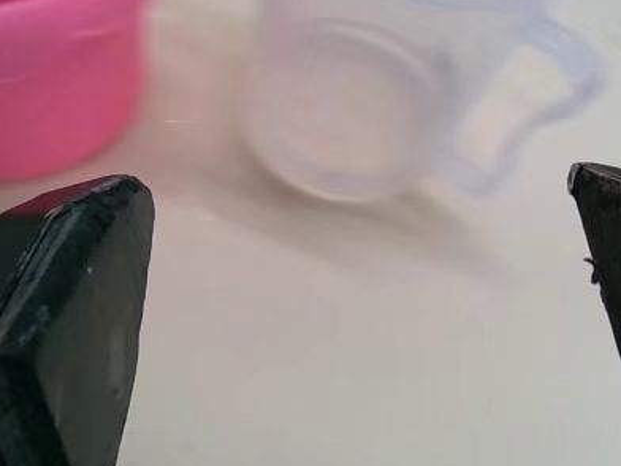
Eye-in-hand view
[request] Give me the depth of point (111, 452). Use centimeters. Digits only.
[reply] 7.7
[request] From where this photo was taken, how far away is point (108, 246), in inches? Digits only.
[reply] 2.9
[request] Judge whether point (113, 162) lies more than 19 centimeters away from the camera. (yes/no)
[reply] yes
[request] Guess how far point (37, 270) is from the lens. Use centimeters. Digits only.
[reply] 6.5
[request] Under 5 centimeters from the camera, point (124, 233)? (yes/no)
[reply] no
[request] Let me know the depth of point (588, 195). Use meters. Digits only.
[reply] 0.094
